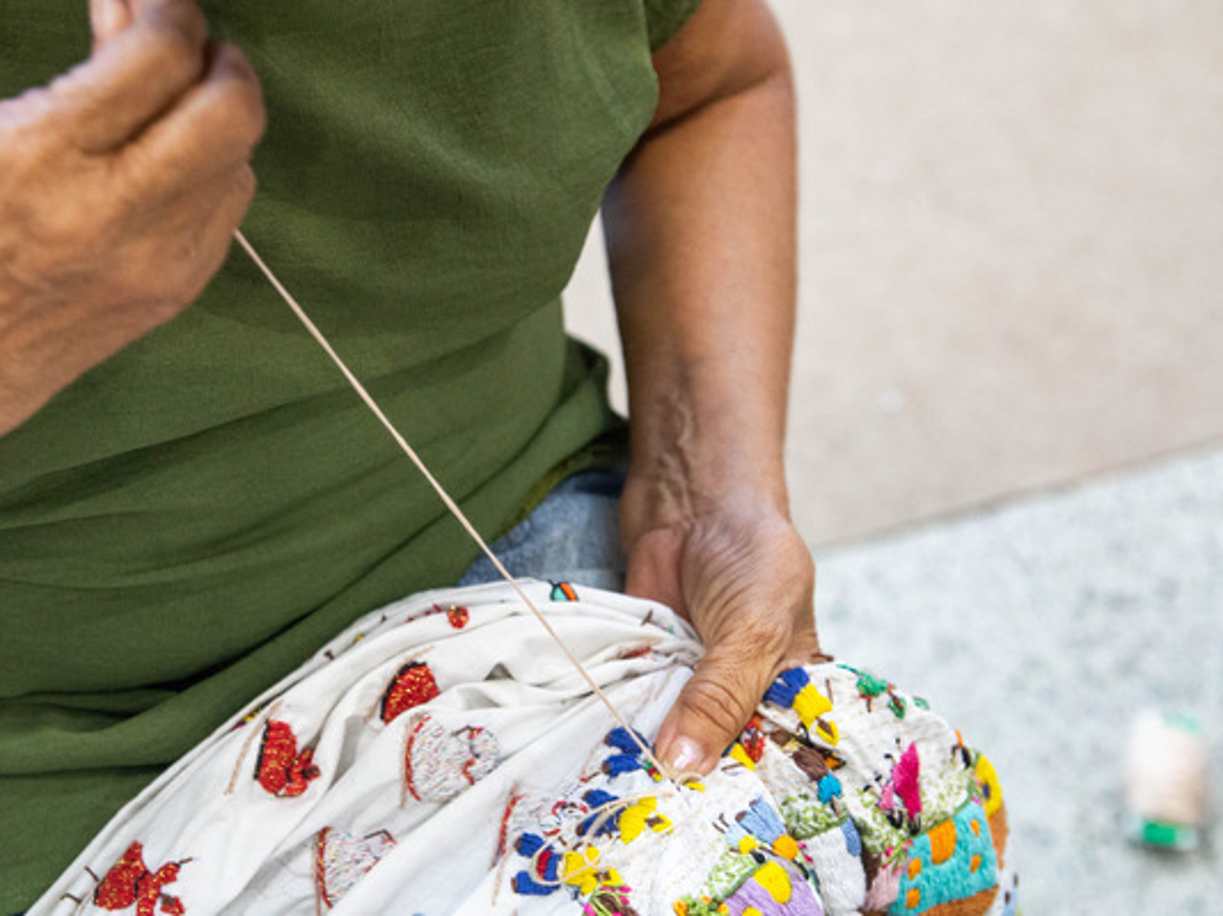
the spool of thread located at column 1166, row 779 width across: 3cm.
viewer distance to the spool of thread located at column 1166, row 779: 95cm.
